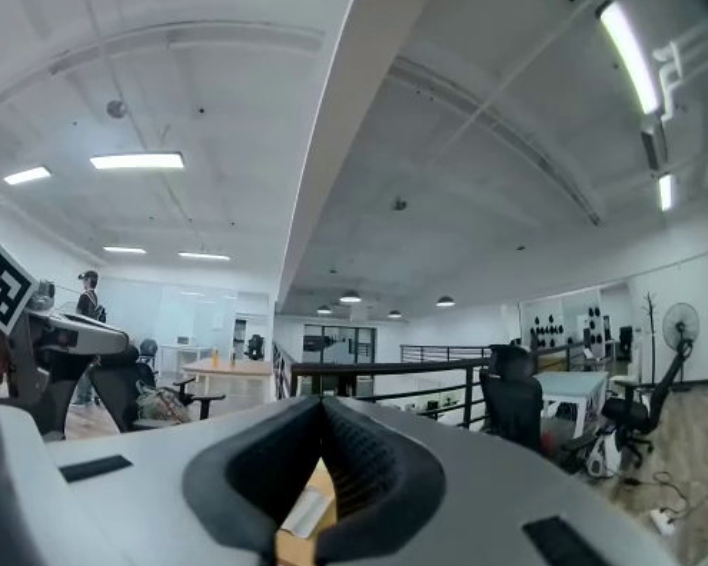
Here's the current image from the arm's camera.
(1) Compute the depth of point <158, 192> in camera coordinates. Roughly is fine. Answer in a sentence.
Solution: In camera coordinates, point <158, 192> has a depth of 286 centimeters.
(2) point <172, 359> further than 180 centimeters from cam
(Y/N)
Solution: Y
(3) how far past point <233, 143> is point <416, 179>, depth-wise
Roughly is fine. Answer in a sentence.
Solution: Taking point <233, 143> as the reference, point <416, 179> is farther away by 77 centimeters.
